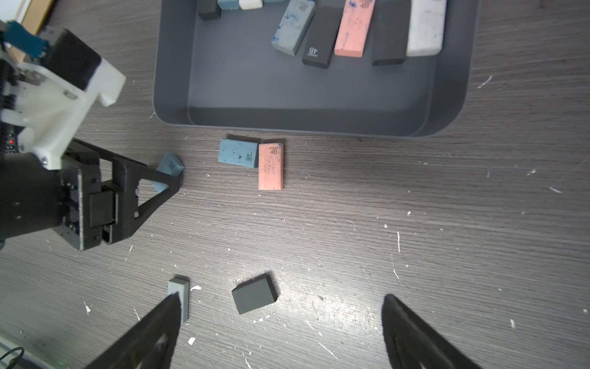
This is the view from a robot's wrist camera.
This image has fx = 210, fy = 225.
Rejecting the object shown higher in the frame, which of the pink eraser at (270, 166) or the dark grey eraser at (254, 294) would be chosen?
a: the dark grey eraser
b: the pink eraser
a
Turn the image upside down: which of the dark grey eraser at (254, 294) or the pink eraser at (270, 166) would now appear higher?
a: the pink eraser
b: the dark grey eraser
b
